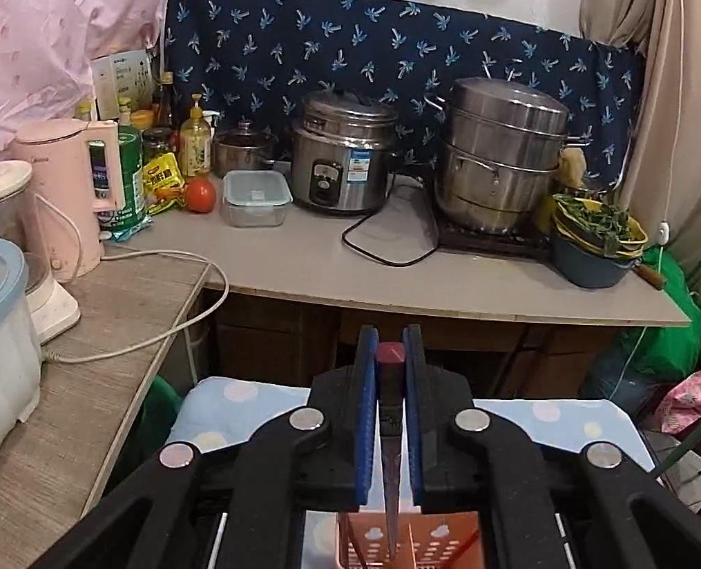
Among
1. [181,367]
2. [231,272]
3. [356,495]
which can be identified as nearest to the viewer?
[356,495]

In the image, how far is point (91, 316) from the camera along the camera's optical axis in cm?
55.8

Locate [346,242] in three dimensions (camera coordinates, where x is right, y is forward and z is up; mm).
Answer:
(-9, 891, 88)

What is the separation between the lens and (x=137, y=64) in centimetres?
95.5

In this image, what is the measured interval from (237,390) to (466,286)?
1.563 feet

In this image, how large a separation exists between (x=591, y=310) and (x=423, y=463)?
0.861 metres

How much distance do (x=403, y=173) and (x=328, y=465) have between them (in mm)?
1258

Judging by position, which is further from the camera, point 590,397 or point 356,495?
point 590,397

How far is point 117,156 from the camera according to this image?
60.1 centimetres

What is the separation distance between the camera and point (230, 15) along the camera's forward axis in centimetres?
97.3

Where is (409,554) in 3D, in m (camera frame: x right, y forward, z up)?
(0.044, 0.308, -0.234)

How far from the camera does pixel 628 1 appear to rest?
839mm

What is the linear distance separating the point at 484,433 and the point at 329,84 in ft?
3.827

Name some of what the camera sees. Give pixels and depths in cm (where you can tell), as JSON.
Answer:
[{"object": "counter", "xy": [456, 274], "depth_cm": 84.6}, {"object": "dark red chopstick", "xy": [390, 461]}, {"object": "steamer pot", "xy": [503, 154], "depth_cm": 80.5}, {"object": "blue dotted cloth", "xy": [570, 421], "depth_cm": 57.0}, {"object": "rice cooker", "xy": [343, 158], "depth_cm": 90.2}, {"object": "pink kettle", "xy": [70, 185], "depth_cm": 55.2}]

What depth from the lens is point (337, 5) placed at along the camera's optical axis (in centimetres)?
94.9

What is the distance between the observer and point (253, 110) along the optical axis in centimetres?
115.5

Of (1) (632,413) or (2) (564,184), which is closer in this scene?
(2) (564,184)

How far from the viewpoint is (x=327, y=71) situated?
1061 millimetres
